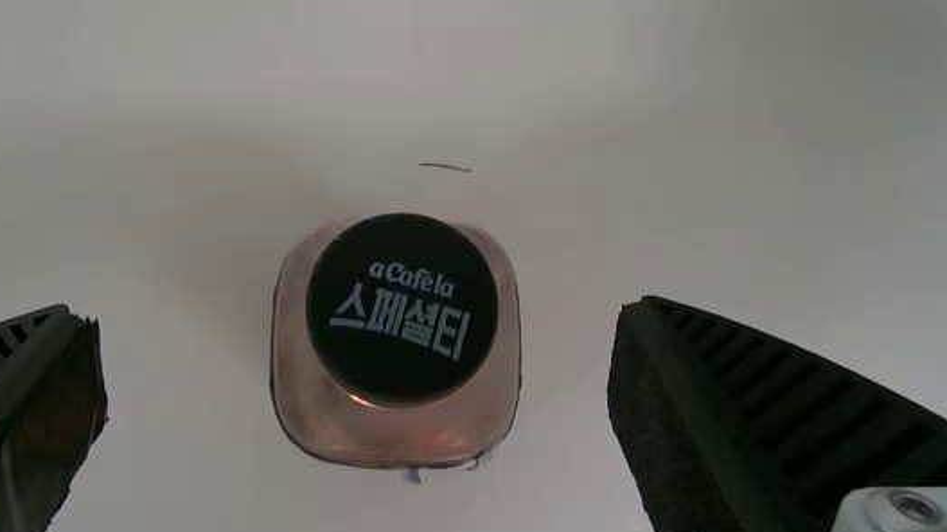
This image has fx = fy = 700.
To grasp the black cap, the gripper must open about 37 millimetres.
